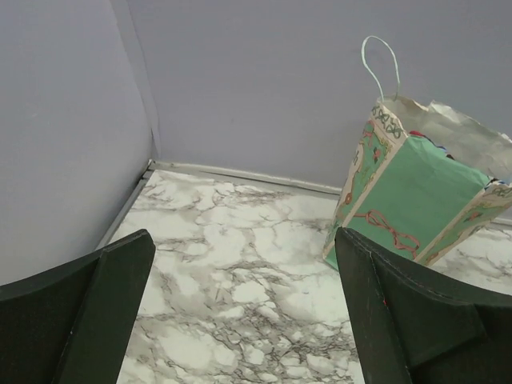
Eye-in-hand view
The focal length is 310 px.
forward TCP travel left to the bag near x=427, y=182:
187 millimeters
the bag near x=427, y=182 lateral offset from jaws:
right by 225 millimeters
